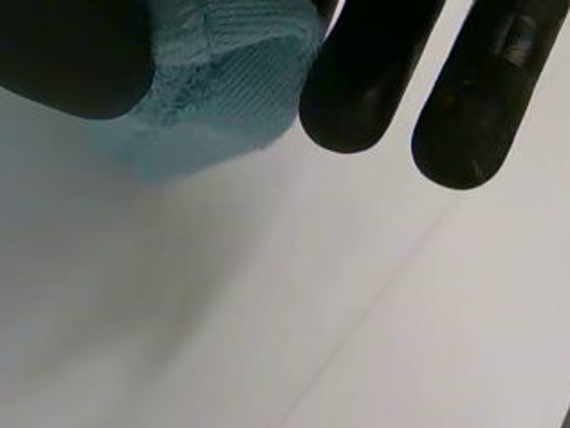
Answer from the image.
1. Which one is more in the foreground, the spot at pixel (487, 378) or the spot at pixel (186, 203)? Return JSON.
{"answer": "spot at pixel (186, 203)"}
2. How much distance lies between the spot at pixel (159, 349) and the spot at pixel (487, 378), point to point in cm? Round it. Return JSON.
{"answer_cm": 19}
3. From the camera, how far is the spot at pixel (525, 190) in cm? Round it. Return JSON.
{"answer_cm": 43}
